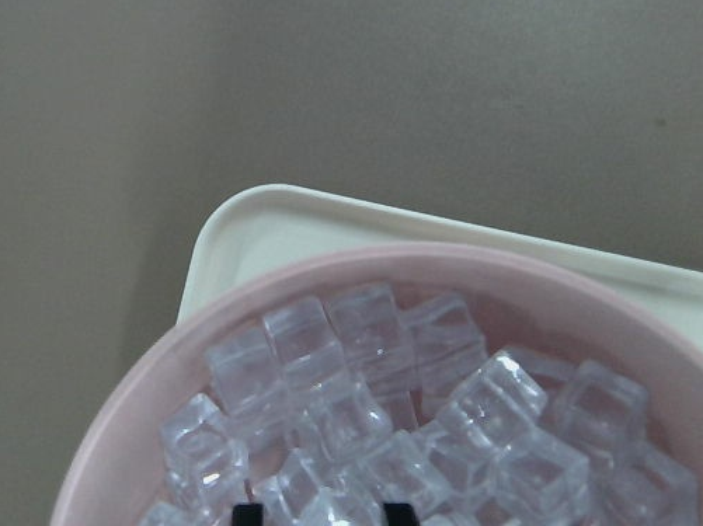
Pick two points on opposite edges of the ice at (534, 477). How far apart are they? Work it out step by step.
Actual size: about 2.6 cm
Opposite edges: (497, 477), (588, 477)
Size in pixels = 588 - 497 = 91 px
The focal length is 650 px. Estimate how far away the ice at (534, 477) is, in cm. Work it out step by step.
Depth = focal length * actual size / size in pixels = 650 * 2.6 / 91 = 18.6 cm
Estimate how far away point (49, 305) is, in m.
0.29
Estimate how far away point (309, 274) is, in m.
0.19
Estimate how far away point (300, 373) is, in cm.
20.4
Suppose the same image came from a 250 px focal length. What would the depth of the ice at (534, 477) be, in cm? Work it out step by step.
Depth = focal length * actual size / size in pixels = 250 * 2.6 / 91 = 7.1 cm
